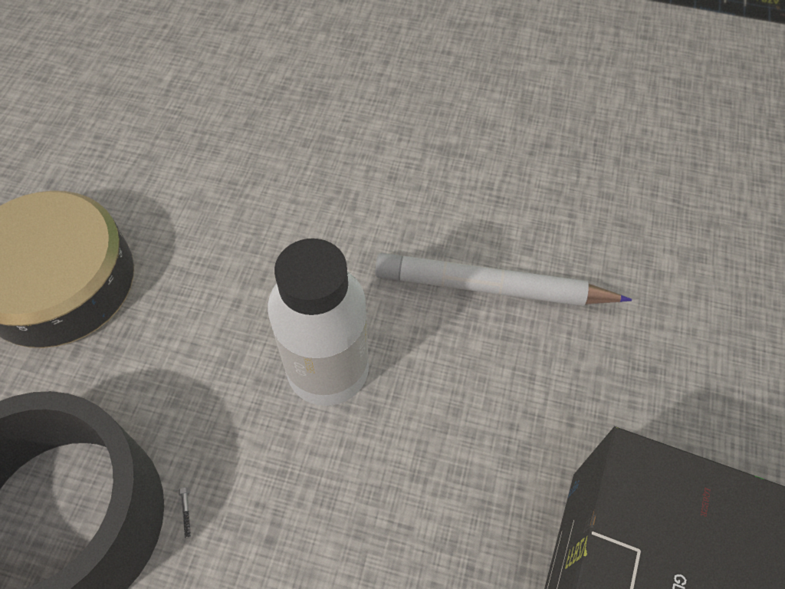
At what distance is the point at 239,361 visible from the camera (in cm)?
37.8

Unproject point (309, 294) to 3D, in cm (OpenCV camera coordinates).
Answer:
(-3.4, 0.0, 28.4)

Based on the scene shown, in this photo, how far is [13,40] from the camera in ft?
1.64

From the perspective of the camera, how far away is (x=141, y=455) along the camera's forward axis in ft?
1.07

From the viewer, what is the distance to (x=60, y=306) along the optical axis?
355mm

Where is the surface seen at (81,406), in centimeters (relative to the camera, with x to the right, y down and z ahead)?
(-13.9, 5.0, 31.4)

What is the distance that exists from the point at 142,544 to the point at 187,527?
2.3 cm

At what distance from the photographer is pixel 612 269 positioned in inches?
16.11

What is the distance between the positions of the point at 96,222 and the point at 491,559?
0.879 ft

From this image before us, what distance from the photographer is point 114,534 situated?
287 millimetres

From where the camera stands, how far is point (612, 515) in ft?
0.88

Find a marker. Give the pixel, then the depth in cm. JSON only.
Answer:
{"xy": [493, 281], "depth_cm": 38.9}

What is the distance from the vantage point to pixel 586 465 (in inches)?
12.67

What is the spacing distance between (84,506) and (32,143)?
0.24 metres

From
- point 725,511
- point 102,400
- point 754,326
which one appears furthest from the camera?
point 754,326

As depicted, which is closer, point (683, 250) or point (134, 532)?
point (134, 532)

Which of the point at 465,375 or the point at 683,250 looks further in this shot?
the point at 683,250

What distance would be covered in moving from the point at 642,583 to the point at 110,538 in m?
0.21

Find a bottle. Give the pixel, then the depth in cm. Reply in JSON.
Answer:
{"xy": [319, 322], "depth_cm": 29.8}
